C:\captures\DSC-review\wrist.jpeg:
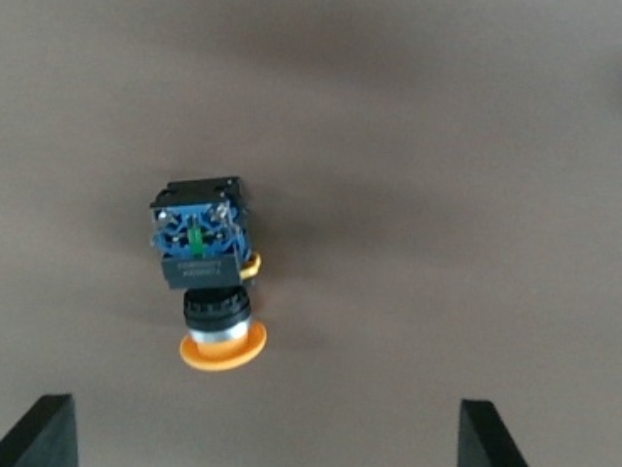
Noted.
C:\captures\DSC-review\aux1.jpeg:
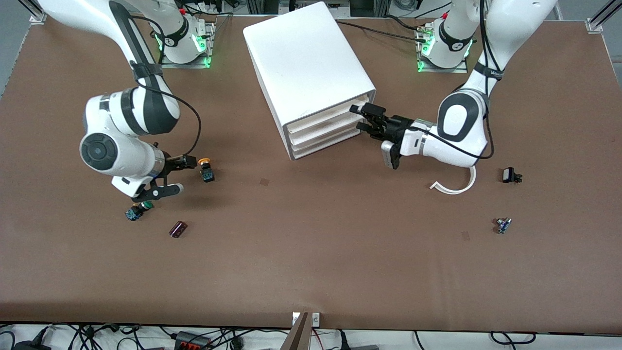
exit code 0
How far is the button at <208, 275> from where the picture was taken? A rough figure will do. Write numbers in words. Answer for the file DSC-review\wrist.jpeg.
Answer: twenty-seven centimetres
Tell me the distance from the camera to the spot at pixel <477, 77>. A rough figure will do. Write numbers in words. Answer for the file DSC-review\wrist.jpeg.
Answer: twenty-six centimetres
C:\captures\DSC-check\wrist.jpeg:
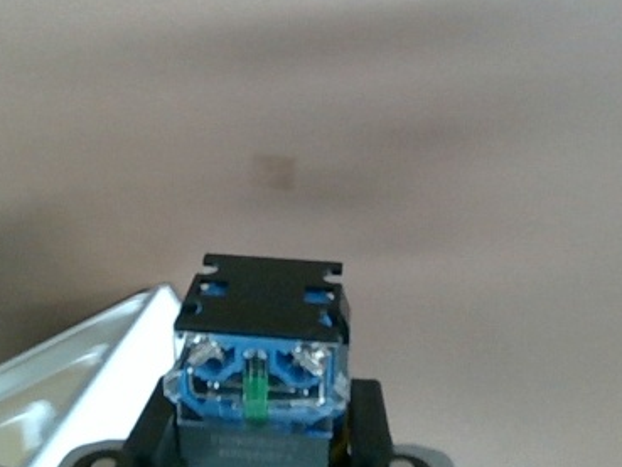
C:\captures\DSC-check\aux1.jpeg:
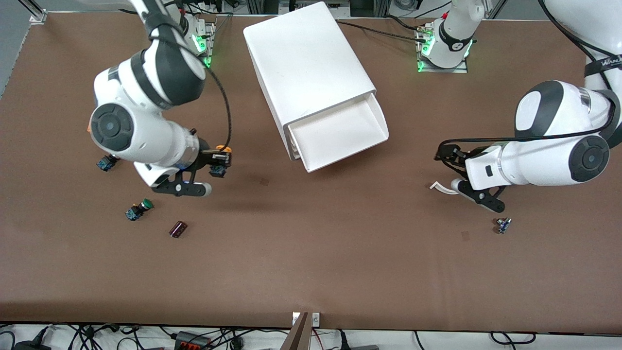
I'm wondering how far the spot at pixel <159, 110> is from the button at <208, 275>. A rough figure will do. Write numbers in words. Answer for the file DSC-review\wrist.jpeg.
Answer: seven centimetres
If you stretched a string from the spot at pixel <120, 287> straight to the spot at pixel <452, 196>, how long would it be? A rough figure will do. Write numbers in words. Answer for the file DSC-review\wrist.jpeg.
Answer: sixteen centimetres
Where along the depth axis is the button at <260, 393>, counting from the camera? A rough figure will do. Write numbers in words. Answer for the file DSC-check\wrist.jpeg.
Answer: thirteen centimetres
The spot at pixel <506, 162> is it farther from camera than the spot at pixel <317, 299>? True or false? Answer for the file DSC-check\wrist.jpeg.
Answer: true
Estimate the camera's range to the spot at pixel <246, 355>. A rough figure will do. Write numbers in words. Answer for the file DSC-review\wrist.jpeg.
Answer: twenty-nine centimetres
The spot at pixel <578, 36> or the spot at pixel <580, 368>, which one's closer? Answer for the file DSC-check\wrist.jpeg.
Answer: the spot at pixel <578, 36>
